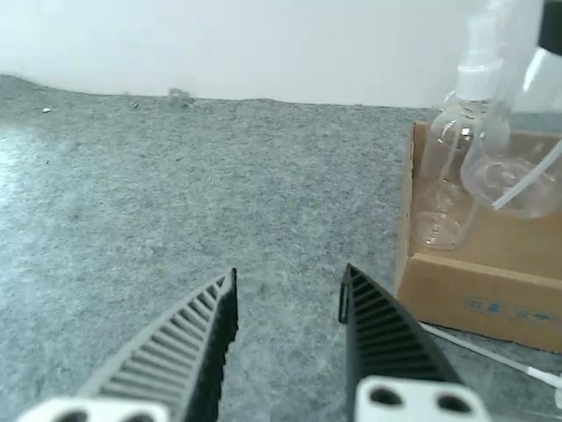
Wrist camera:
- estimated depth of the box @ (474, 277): 22 centimetres
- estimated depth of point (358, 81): 54 centimetres
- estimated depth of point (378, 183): 41 centimetres
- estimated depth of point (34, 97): 56 centimetres
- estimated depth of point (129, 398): 8 centimetres
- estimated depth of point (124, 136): 48 centimetres
